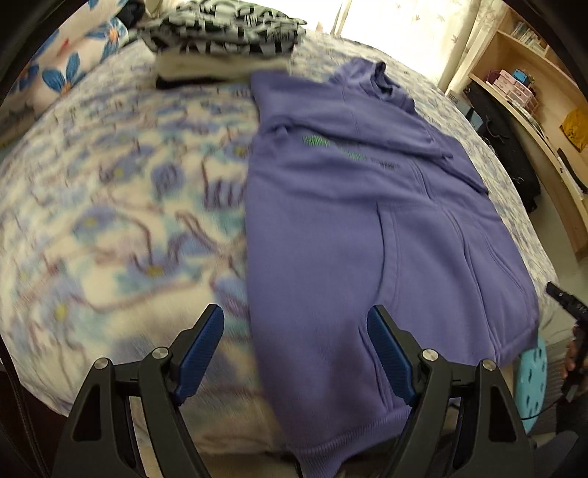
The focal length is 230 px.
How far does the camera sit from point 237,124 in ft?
0.796

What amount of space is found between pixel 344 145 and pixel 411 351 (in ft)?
0.822

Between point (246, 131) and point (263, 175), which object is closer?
point (263, 175)

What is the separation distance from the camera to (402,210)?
0.202 meters

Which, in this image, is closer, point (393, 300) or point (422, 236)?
point (393, 300)

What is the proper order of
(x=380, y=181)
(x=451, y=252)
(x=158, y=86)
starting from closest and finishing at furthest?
(x=451, y=252) < (x=380, y=181) < (x=158, y=86)

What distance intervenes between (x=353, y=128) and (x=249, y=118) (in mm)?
145

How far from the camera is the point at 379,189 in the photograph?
21.0cm

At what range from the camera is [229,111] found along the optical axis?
0.844 ft

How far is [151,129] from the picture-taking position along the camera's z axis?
0.210 metres

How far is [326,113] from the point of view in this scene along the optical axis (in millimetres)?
289

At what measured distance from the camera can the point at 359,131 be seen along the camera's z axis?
0.285 m

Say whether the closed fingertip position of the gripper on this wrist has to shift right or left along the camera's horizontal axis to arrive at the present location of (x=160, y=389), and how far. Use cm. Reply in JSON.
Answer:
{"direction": "left", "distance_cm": 4.0}

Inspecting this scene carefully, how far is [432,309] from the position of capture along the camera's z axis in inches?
6.12

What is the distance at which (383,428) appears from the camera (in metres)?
0.106

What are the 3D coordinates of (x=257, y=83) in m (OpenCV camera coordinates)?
(-0.059, -0.274, 0.296)

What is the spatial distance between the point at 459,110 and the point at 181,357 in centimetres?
168.8

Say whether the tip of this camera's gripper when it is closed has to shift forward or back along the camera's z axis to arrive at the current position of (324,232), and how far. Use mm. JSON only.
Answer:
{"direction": "forward", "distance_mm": 43}

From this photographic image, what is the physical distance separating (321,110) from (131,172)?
27.1cm

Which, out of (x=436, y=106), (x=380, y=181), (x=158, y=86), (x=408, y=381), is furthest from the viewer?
(x=436, y=106)

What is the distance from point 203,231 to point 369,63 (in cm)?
62.7

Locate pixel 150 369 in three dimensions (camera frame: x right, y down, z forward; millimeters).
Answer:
(-48, 41, 58)

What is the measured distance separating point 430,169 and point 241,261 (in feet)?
1.023

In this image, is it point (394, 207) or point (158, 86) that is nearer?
point (394, 207)

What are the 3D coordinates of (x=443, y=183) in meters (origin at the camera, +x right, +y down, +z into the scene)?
(0.229, -0.101, 0.277)

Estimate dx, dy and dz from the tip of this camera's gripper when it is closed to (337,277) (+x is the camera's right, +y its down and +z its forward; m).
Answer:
(0.033, -0.015, 0.028)

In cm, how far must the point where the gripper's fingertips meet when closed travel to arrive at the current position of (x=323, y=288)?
3.3
